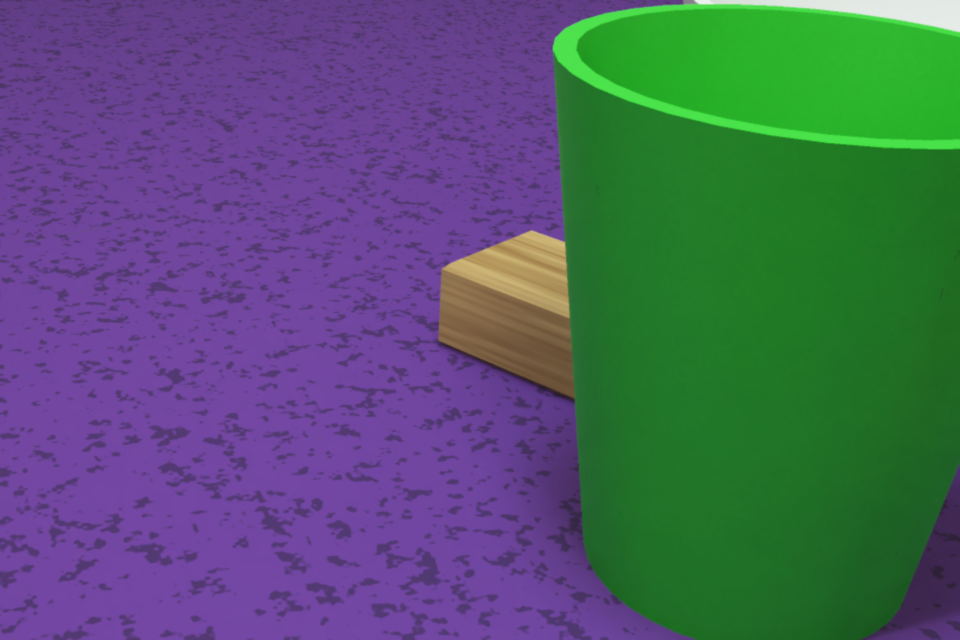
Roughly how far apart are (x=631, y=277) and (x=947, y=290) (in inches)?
1.45

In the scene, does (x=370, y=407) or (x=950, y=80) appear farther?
(x=370, y=407)

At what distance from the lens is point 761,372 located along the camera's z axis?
0.547 feet

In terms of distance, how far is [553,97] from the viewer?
0.433 meters

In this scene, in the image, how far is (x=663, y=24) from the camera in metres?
0.205

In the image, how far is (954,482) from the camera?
0.235 meters

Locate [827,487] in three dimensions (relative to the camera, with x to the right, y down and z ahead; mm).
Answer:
(43, 21, 175)

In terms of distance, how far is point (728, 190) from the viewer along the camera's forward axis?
15.7cm

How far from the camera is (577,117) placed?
17.1 centimetres

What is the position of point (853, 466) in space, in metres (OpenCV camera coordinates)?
(0.046, 0.018, 0.173)

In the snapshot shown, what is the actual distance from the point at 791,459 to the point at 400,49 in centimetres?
33.0

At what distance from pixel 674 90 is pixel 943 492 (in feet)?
0.229

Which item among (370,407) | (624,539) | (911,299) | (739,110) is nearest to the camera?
(911,299)

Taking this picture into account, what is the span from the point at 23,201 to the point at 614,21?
0.183m

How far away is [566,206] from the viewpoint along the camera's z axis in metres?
0.184

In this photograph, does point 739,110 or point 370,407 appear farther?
point 370,407

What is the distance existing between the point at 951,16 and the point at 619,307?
228 mm

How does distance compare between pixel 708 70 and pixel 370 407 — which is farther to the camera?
pixel 370 407

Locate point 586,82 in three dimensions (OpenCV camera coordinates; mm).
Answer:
(13, -28, 167)

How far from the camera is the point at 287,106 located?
0.409 meters

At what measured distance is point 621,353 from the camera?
17.9cm

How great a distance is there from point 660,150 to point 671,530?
0.054 m

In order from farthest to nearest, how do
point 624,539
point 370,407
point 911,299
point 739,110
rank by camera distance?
point 370,407 → point 739,110 → point 624,539 → point 911,299
